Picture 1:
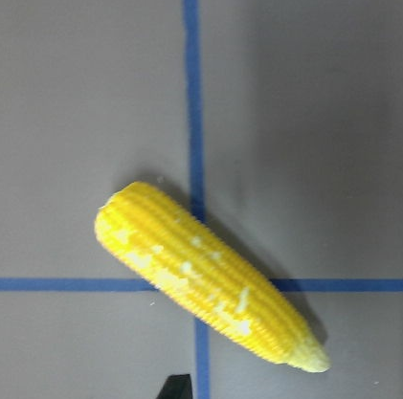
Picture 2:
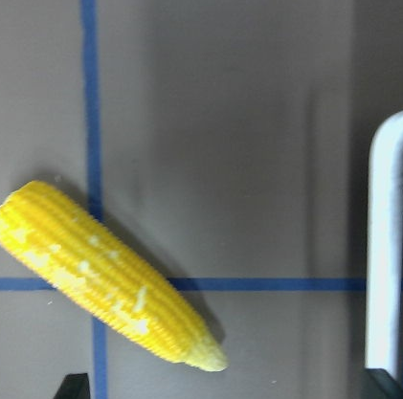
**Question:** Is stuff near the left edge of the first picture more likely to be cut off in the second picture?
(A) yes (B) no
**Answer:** (A)

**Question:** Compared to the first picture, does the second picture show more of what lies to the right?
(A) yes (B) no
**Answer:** (A)

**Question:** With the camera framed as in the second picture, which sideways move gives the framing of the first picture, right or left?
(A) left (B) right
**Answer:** (A)

